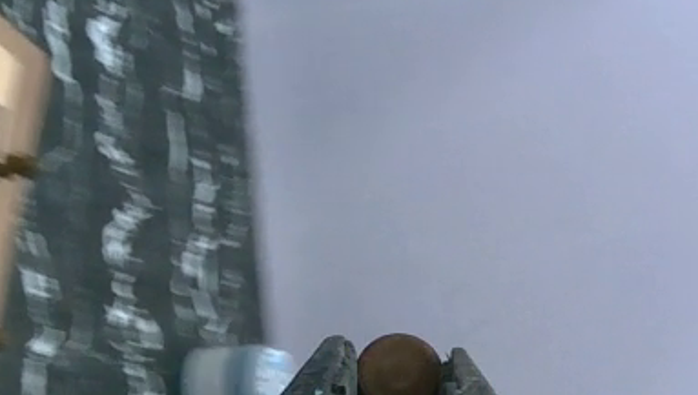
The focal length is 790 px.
depth of the spot at pixel (624, 386)
Report lengths in centimeters. Don't use digits.

Seventy-two centimetres

If I'm looking through this camera, how far away is the spot at pixel (144, 68)? Report lengths in centimeters. Don't use digits.

Sixty-six centimetres

Tell me the distance from the viewpoint to the spot at pixel (516, 301). Report lengths in centimeters. Don't use digits.

Seventy-six centimetres

Taking depth into account, what's the distance between the spot at pixel (343, 101) and the spot at pixel (516, 301)? Report lengths in centimeters. Don't use digits.

Twenty-seven centimetres

For this image, determine the depth of the spot at pixel (341, 142). Report lengths in centimeters. Don't use digits.

Eighty-two centimetres

Pick the nearer of the spot at pixel (195, 297) and the spot at pixel (343, 101).

The spot at pixel (195, 297)

